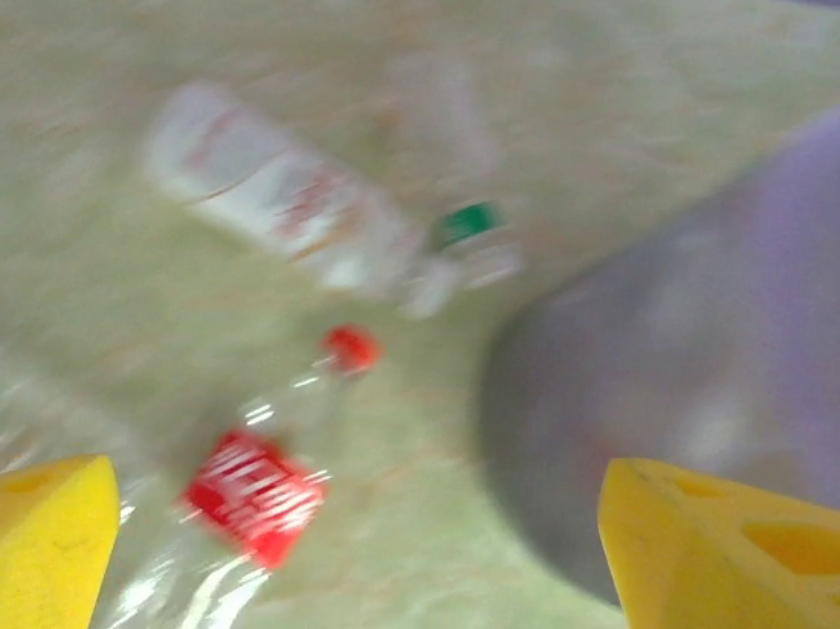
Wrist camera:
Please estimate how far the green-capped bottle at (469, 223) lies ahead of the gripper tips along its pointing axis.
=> approximately 29 cm
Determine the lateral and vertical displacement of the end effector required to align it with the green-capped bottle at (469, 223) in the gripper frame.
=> right by 7 cm and down by 10 cm
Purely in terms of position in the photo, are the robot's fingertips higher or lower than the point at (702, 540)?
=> higher
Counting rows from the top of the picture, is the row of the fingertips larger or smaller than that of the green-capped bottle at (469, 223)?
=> larger
